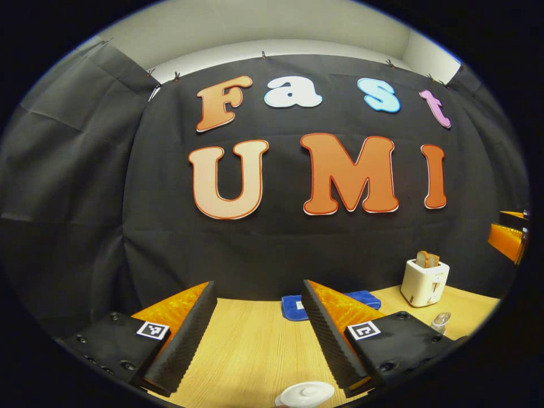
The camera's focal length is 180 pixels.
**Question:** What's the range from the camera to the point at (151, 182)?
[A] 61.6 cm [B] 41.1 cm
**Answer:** [A]

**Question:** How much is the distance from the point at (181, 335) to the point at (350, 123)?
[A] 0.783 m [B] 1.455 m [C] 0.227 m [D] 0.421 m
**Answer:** [A]

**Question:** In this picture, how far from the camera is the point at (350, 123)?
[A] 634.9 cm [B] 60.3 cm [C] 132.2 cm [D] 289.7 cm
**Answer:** [B]

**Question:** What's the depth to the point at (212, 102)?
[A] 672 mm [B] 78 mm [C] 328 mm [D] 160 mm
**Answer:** [A]

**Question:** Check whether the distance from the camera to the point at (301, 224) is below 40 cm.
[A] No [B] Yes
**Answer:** [A]

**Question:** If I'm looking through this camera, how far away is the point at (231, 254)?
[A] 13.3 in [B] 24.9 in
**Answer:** [B]

